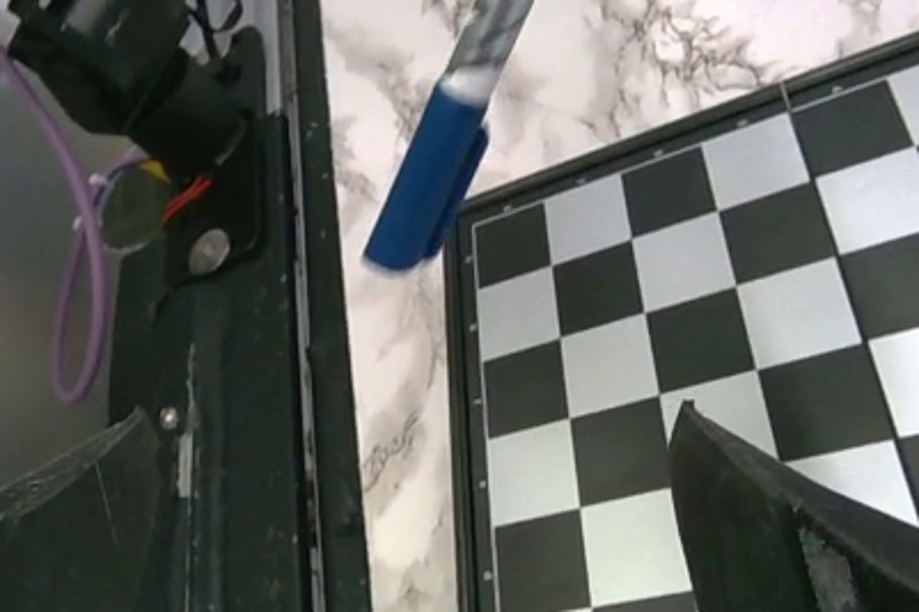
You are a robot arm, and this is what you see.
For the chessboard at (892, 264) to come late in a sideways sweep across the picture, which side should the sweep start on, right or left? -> left
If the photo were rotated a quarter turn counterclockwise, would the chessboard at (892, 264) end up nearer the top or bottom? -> top
